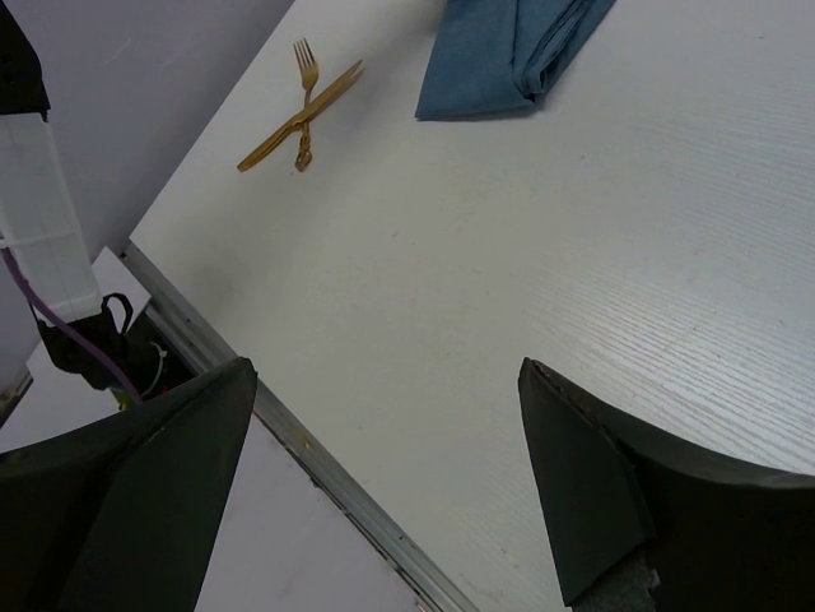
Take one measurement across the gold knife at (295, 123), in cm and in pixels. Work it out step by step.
Real size ≈ 20.6 cm
Edge pixels: (240, 170), (359, 70)
Size in pixels = sqrt((359 - 240)^2 + (170 - 70)^2) = 155 px
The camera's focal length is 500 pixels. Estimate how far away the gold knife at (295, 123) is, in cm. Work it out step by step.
Depth = focal length * real size / size in pixels = 500 * 20.6 / 155 = 66.5 cm
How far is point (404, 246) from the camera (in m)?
0.493
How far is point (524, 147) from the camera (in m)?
0.462
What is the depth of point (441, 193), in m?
0.492
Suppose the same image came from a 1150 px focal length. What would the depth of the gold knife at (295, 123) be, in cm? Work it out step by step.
Depth = focal length * real size / size in pixels = 1150 * 20.6 / 155 = 152.8 cm
